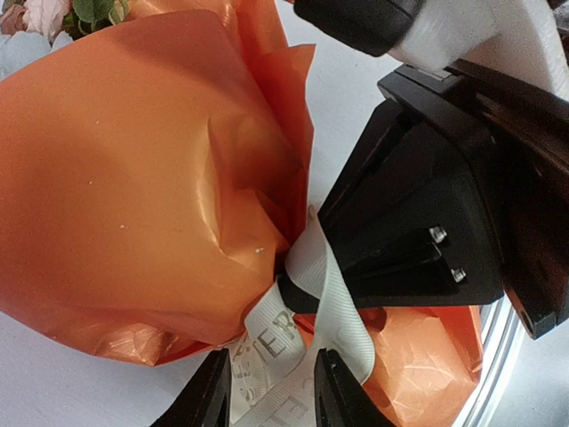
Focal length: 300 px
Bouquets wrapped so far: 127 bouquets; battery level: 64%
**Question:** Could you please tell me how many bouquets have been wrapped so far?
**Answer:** So far, 127 bouquets have been wrapped.

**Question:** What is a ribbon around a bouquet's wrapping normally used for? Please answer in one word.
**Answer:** Tying

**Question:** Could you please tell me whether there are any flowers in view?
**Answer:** Yes, at the top left.

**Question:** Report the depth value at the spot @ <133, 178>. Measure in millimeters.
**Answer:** Roughly 72 mm.

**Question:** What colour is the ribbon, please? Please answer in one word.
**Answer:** White

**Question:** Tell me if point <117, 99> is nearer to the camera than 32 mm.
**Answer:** Nope.

